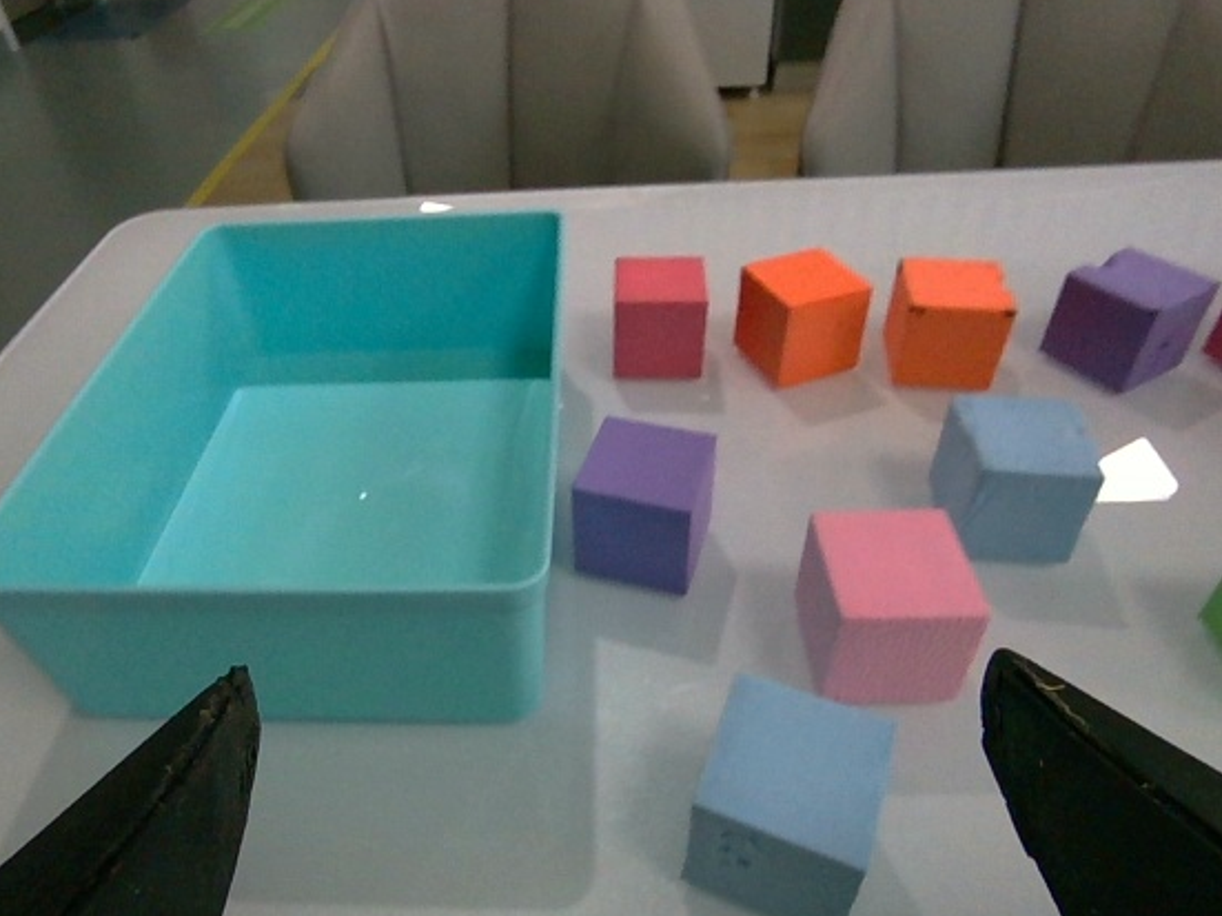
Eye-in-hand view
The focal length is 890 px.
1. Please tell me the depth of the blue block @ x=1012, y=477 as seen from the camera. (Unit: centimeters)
40.9 cm.
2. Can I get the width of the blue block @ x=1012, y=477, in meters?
0.083 m.
